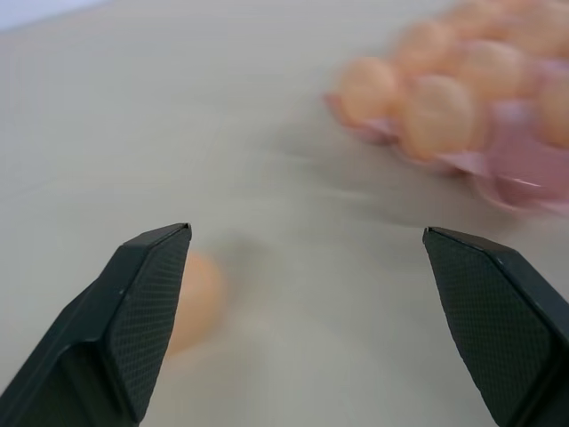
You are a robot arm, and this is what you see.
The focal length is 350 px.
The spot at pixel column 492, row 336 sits 70 millimeters from the camera.
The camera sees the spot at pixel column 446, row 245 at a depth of 90 millimeters.
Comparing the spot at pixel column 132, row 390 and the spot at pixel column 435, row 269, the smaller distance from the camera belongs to the spot at pixel column 132, row 390.
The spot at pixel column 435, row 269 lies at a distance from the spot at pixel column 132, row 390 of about 79 millimeters.
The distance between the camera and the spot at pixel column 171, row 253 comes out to 84 millimeters.
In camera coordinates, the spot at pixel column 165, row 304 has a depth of 80 millimeters.
